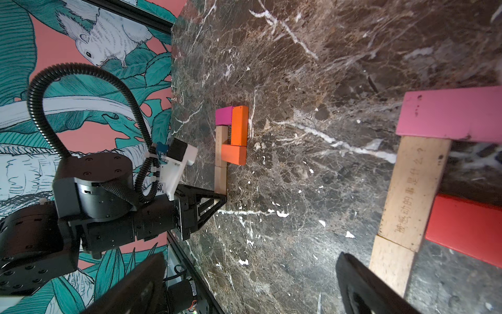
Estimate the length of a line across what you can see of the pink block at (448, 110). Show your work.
True span ≈ 2.9 cm
Edge pixels: (448, 89), (448, 138)
Apparent span = 138 - 89 = 49 px
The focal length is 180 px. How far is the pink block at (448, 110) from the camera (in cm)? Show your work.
Depth = focal length * true span / apparent span = 180 * 2.9 / 49 = 10.7 cm
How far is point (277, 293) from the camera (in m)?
0.25
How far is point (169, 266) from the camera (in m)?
0.72
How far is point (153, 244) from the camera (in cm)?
71.1
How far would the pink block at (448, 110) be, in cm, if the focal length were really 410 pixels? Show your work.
Depth = focal length * true span / apparent span = 410 * 2.9 / 49 = 24.3 cm
